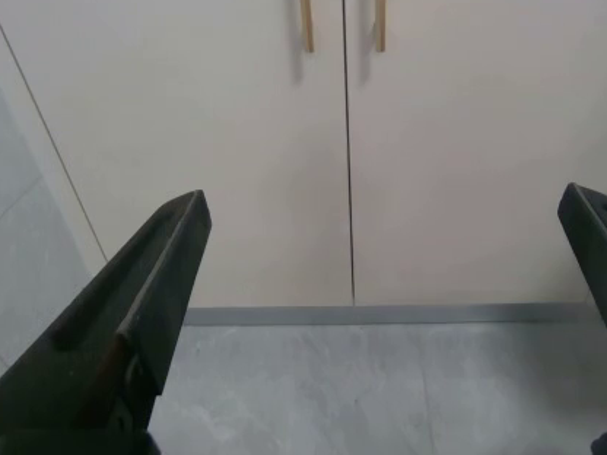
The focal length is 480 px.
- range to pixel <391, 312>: 95 cm
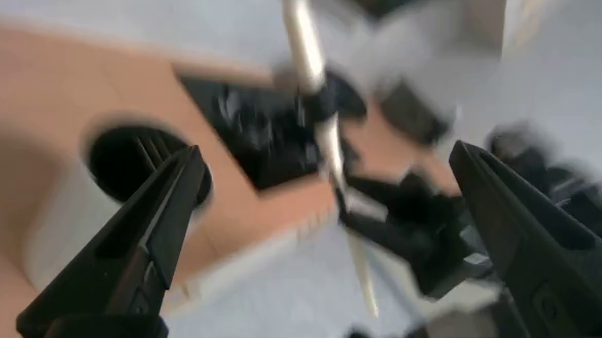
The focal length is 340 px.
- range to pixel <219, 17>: 101 cm
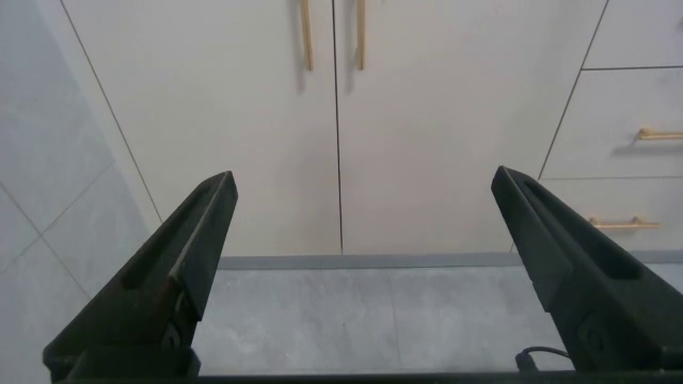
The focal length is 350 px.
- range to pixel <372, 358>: 79 cm
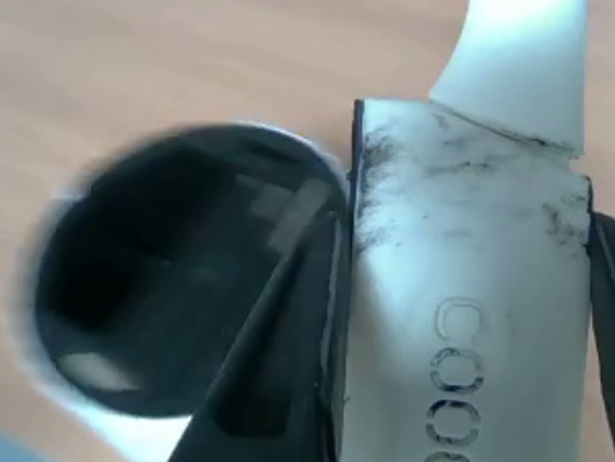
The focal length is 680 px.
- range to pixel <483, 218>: 13 cm
